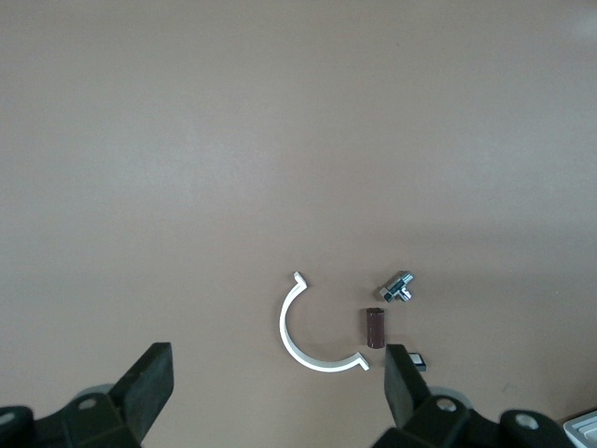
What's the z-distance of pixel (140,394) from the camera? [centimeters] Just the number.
12

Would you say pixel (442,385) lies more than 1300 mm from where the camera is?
no

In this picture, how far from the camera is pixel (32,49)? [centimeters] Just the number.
59

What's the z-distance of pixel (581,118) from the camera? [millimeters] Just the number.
575

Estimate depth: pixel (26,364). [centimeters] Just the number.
64

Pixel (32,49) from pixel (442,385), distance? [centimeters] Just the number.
89

